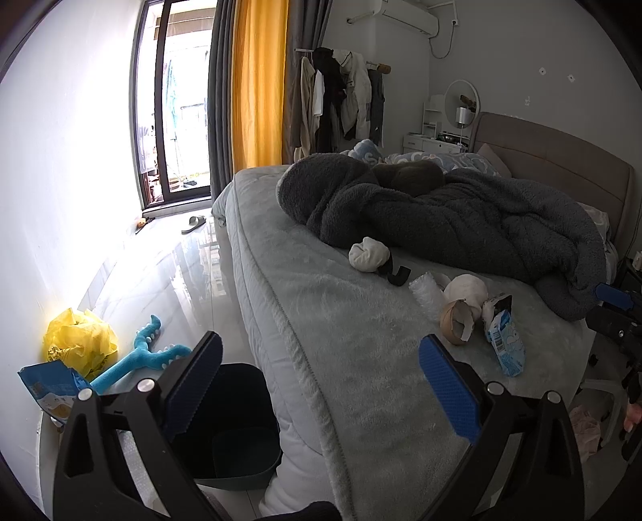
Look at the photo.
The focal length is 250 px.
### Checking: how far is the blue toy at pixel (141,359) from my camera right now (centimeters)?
63.4 centimeters.

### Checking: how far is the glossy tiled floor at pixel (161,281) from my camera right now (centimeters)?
108.3 centimeters.

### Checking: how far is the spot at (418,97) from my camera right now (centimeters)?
210.2 centimeters.

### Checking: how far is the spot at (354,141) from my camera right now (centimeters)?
213.3 centimeters.

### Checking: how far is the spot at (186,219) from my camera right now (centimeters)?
178.2 centimeters.

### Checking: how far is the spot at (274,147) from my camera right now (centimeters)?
185.9 centimeters.

